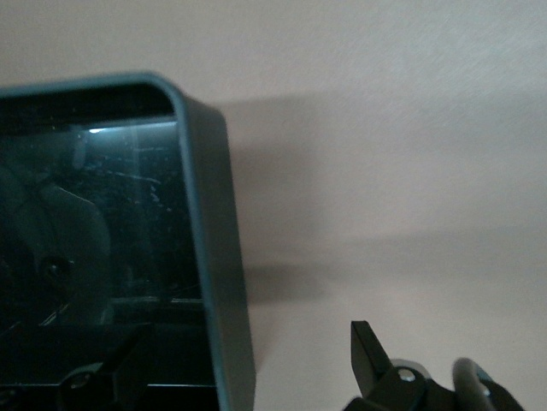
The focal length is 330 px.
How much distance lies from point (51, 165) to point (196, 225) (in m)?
0.179

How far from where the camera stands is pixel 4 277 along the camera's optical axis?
26.5cm

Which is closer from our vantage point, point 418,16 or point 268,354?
point 418,16

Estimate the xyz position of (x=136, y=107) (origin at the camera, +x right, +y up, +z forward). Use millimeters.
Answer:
(-84, 60, 199)

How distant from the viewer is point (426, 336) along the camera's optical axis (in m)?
0.251

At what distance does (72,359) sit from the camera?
26.1 centimetres

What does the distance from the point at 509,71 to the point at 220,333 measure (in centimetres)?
22.2

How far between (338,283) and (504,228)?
0.395 feet

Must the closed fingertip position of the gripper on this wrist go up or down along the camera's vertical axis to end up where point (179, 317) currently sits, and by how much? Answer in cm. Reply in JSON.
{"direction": "down", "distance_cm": 2.7}

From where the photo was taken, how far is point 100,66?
8.58 inches

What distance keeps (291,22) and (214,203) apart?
0.423 feet

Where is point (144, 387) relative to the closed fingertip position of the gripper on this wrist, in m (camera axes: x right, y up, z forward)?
(-0.043, -0.015, -0.029)

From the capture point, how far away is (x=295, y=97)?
0.706 feet

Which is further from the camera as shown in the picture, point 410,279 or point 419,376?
point 410,279

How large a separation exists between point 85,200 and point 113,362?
0.163 meters

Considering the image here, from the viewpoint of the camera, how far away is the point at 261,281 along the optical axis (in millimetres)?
250

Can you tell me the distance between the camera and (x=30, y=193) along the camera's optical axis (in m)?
0.246

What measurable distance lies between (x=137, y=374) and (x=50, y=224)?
0.583ft

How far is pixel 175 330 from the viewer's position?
26.2cm

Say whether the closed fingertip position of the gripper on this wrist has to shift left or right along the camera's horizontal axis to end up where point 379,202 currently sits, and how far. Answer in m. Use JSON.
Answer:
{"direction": "right", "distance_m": 0.082}

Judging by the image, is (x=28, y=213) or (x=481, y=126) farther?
(x=28, y=213)

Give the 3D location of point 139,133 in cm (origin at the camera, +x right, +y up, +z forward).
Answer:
(-9.4, 5.1, 22.7)

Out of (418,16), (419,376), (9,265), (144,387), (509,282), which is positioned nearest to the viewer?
(419,376)

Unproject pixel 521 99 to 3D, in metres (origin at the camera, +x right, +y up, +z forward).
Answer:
(0.152, 0.066, 0.203)

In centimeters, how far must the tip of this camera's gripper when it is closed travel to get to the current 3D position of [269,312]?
9.7

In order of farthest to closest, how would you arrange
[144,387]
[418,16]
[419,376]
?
1. [418,16]
2. [144,387]
3. [419,376]

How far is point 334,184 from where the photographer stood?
8.96 inches
